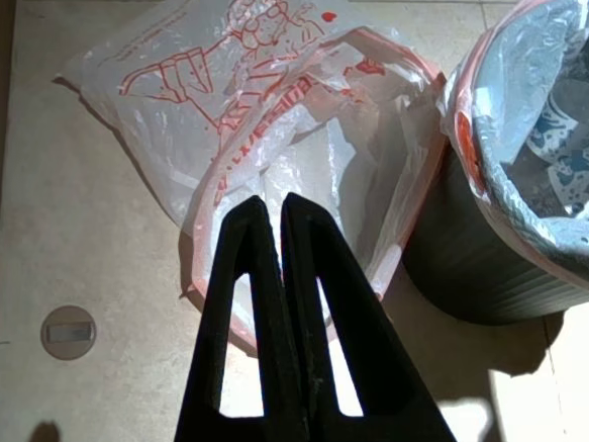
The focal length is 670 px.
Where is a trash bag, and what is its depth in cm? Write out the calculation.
Pixel: (263, 100)
Opposite edges: (166, 211), (419, 58)
Size in the image = √((419 − 166)² + (211 − 58)²) = 296 px
True size ≈ 32.6 cm
Depth = focal length × true size / size in the image = 670 × 32.6 / 296 = 73.8 cm
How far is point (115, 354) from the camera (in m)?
0.74
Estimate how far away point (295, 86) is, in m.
0.75
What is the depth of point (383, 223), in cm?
72.4
